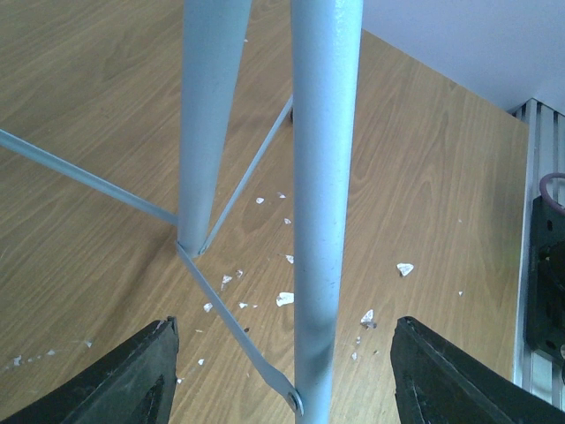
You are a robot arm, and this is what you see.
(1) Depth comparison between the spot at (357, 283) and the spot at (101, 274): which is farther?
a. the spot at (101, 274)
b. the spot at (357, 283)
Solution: b
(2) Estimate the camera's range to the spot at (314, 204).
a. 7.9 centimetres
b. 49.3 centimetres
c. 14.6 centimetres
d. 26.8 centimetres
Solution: a
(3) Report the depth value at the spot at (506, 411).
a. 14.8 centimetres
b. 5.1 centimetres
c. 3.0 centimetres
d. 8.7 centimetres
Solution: b
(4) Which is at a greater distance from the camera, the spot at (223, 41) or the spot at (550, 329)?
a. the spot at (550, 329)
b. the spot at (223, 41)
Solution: a
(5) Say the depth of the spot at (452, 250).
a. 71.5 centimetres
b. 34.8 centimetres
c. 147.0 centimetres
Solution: b
